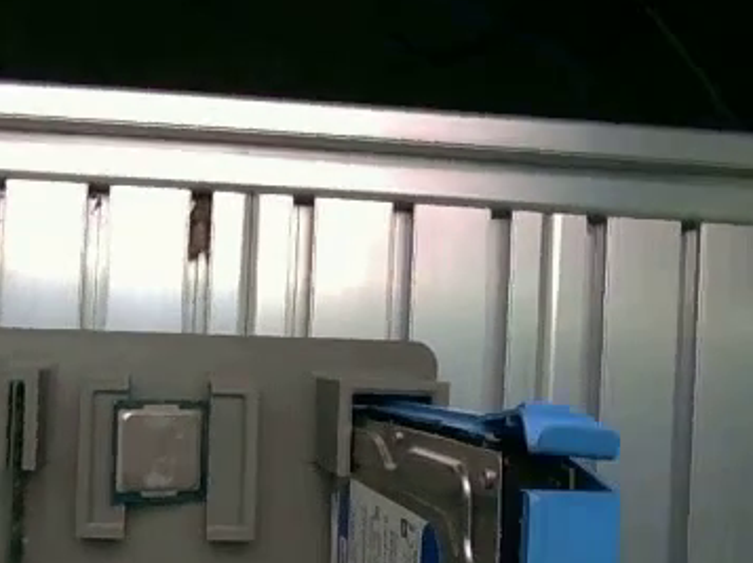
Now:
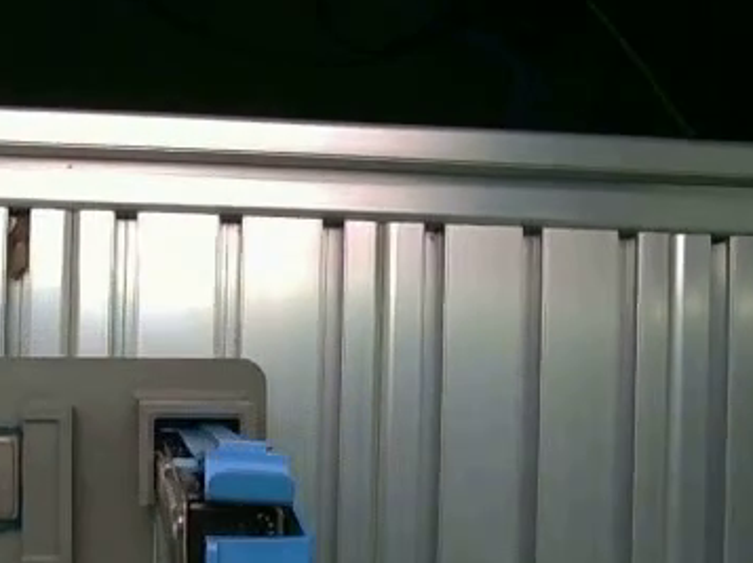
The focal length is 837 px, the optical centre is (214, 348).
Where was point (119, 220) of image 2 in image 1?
[296, 205]
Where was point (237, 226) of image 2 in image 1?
[408, 214]
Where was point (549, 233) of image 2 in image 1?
[707, 227]
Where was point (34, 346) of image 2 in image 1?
[213, 325]
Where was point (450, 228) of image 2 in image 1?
[611, 221]
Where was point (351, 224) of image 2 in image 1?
[517, 215]
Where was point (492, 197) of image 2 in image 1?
[651, 191]
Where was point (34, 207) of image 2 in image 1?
[216, 190]
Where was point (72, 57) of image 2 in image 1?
[137, 54]
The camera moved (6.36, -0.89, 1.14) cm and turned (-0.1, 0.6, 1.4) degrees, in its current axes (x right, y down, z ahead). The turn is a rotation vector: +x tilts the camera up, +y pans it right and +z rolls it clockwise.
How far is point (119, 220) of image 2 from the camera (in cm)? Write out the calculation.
Same point in image 1: (296, 205)
Lens distortion: small
With the camera's turn undone = (296, 205) rotated by (0.1, -0.6, -1.4) degrees = (284, 202)
Disparity in x = 284 - 119 = 165 px
Pixels from centre = 284 - 214 = 70 px
Depth = (focal length × move right - pixels from centre × move ahead) / disparity = (837 × 6.36 - 70 × 1.14) / 165 = (5323.32 - 79.8) / 165 = 5243.52 / 165 = 31.8 cm
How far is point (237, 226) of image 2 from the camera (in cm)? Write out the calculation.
Same point in image 1: (408, 214)
Lens distortion: small
With the camera's turn undone = (408, 214) rotated by (0.1, -0.6, -1.4) degrees = (396, 208)
Disparity in x = 396 - 237 = 159 px
Pixels from centre = 396 - 214 = 182 px
Depth = (focal length × move right - pixels from centre × move ahead) / disparity = (837 × 6.36 - 182 × 1.14) / 159 = (5323.32 - 207.48) / 159 = 5115.84 / 159 = 32.2 cm
